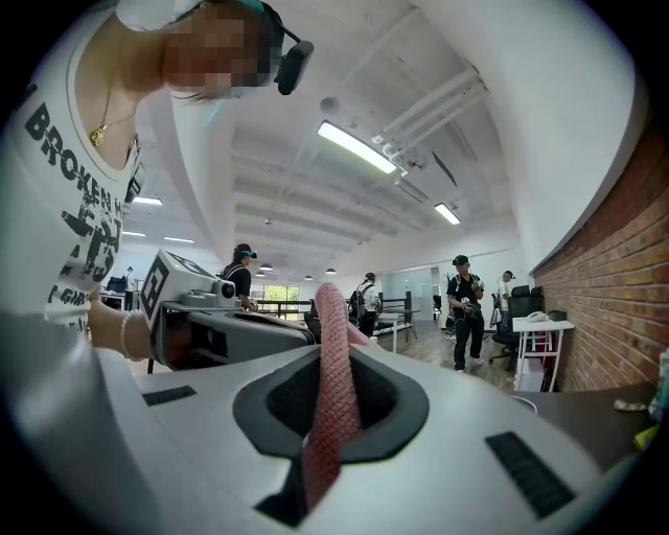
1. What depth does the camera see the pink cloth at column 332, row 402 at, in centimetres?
6.3 centimetres or so.
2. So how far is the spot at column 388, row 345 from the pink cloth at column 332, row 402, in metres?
That's roughly 4.206 metres.
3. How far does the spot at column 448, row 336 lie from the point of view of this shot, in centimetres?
Somewhere near 363.6 centimetres.
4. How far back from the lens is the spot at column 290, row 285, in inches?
214.7 inches or so.
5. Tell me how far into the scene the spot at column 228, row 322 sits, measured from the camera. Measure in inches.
Roughly 3.2 inches from the viewpoint.
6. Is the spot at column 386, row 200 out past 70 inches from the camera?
Yes.
